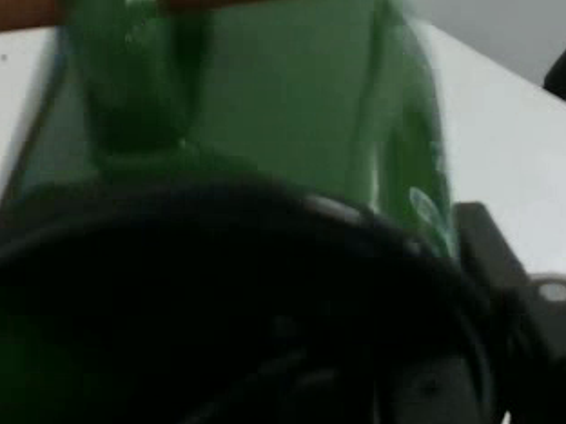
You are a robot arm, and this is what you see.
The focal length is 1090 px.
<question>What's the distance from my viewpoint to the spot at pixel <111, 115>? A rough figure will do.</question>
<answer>Its depth is about 136 mm.</answer>
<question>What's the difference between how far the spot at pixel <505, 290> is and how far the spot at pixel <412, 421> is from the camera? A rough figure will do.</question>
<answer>My estimate is 40 mm.</answer>
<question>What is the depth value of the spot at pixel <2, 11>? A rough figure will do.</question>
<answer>Maybe 147 mm.</answer>
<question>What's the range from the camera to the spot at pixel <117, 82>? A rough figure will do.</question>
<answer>135 mm, roughly.</answer>
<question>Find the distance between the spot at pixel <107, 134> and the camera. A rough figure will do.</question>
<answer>I'd estimate 137 mm.</answer>
